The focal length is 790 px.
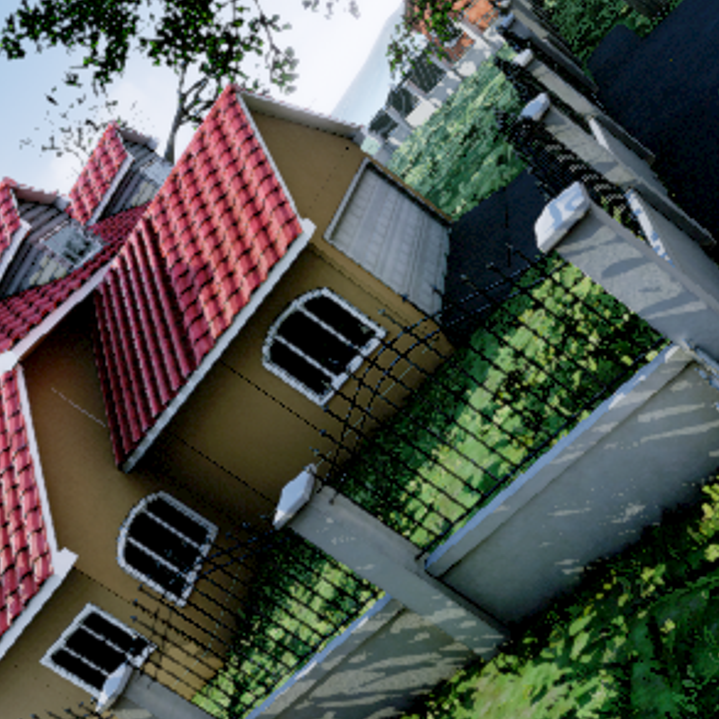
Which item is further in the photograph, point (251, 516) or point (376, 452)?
point (251, 516)

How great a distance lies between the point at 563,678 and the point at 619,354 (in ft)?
11.4

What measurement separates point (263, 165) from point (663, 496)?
30.4 feet

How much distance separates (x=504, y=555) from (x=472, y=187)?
14.8 m

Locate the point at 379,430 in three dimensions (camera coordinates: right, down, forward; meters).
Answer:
(0.35, 1.24, 14.60)

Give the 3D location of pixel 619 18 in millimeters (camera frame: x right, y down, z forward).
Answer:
(6582, -8703, 19279)

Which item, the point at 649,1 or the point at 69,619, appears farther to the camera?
the point at 649,1

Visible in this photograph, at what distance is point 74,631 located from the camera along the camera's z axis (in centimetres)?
1413

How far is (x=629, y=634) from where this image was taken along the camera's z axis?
6.03 meters

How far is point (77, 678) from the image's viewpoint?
14.7m

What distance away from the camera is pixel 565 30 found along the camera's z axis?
80.9 feet

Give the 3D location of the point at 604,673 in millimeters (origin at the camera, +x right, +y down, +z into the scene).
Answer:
(1778, 2248, 5973)

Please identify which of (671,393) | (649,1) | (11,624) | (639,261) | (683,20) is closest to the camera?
(639,261)

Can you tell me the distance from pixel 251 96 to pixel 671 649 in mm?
12697

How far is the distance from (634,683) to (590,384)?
3.63 metres

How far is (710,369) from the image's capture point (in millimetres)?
5565

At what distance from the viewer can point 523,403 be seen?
32.6 feet

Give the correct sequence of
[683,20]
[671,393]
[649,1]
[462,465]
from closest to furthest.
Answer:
[671,393], [462,465], [683,20], [649,1]

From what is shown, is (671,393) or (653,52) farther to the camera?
(653,52)

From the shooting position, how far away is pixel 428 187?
26748 millimetres

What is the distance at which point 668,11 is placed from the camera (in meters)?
15.6

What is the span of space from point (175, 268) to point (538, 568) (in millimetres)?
10104

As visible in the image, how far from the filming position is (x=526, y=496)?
6.48 m
